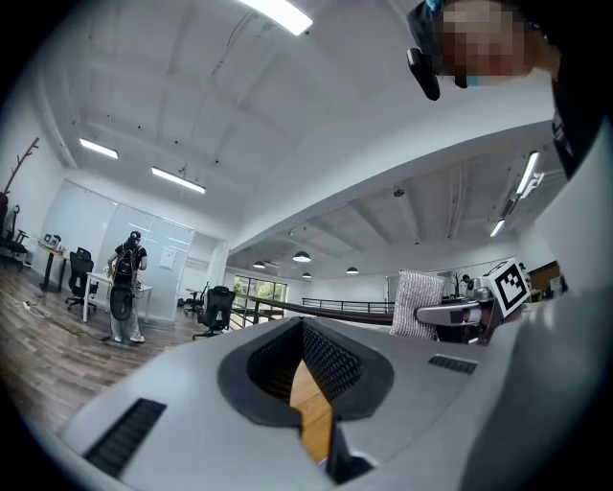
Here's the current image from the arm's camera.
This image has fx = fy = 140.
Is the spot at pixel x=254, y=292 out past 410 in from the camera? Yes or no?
No.
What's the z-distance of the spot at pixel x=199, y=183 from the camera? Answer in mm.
3336 mm.
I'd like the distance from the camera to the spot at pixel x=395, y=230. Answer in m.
Looks like 4.982 m.
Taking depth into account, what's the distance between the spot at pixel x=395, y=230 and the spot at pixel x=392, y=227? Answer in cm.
That's roughly 26.6 cm.
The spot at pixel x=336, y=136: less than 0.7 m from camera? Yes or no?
No.
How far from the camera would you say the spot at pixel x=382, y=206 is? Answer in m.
Looks like 3.936 m.
